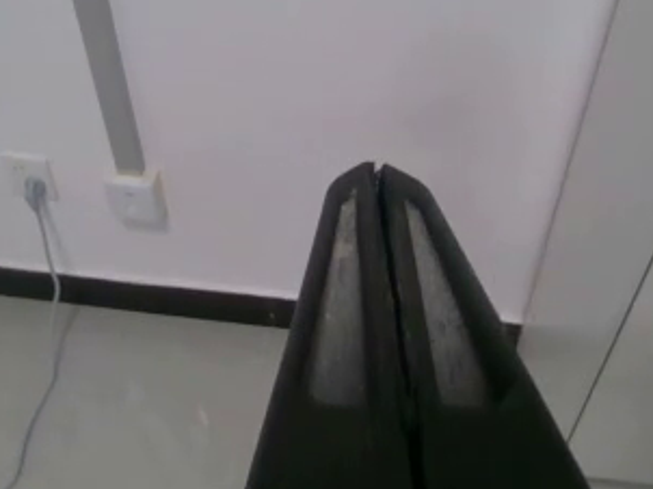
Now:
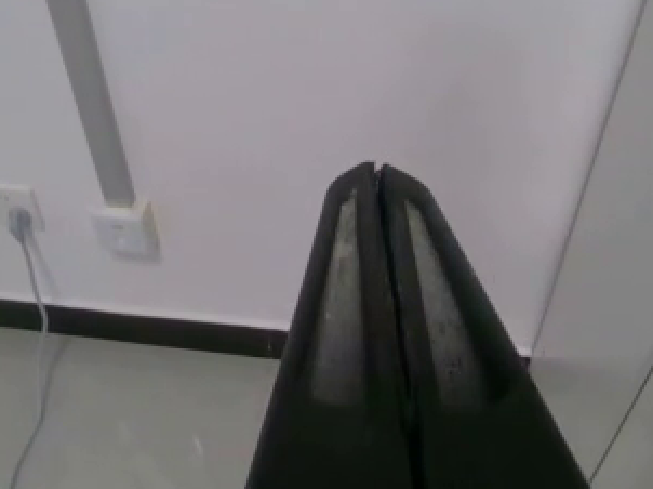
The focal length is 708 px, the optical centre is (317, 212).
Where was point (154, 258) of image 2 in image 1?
[163, 226]
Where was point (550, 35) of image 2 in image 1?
[536, 8]
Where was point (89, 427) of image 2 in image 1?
[100, 391]
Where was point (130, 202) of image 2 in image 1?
[141, 171]
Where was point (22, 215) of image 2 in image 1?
[38, 185]
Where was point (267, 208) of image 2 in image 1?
[270, 178]
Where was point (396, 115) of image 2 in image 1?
[393, 86]
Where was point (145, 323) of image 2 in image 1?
[153, 293]
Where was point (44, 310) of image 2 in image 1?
[57, 280]
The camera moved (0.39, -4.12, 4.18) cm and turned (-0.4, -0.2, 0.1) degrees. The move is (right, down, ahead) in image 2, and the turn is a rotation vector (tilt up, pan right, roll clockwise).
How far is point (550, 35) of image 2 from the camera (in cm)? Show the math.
Match in image 1: (536, 8)
Lens distortion: small
Corrected for the turn = (536, 8) rotated by (0.4, 0.2, -0.1) degrees = (539, 2)
Parallax in y = 2 − 35 = -33 px
Pixels from centre = 2 − 212 = -210 px
Depth = (focal length × move down − pixels from centre × move ahead) / parallax = (708 × (-4.12) − (-210) × 4.18) / (-33) = (-2916.96 − (-877.8)) / (-33) = -2039.16 / (-33) = 61.8 cm
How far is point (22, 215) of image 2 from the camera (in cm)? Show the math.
Match in image 1: (38, 185)
Lens distortion: small
Corrected for the turn = (38, 185) rotated by (0.4, 0.2, -0.1) degrees = (41, 181)
Parallax in y = 181 − 215 = -34 px
Pixels from centre = 181 − 212 = -31 px
Depth = (focal length × move down − pixels from centre × move ahead) / parallax = (708 × (-4.12) − (-31) × 4.18) / (-34) = (-2916.96 − (-129.58)) / (-34) = -2787.38 / (-34) = 82.0 cm
